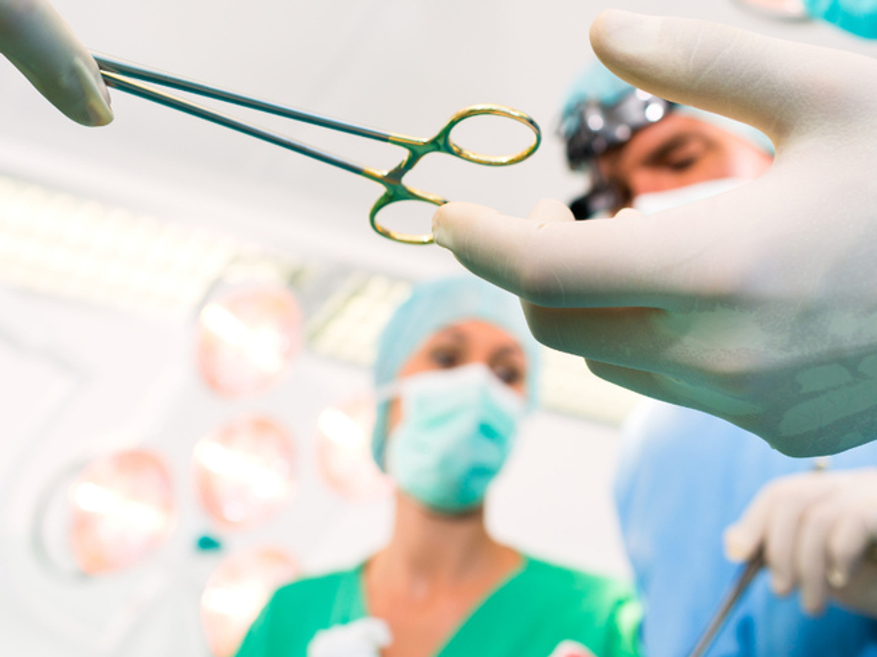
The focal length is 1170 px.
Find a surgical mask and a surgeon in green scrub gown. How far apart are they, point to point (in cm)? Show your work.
Surgical mask: pixel (452, 436), depth ≈ 114.5 cm
Surgeon in green scrub gown: pixel (440, 531), depth ≈ 118.0 cm
Gap across the image ≈ 10.1 cm
Depth gap = 118.0 − 114.5 = 3.5 cm
Total distance = √(gap across the image² + depth gap²) = √(10.1² + 3.5²) = 10.7 cm
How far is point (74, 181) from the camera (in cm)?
145.3
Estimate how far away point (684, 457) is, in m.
1.071
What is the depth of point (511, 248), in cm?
60.0
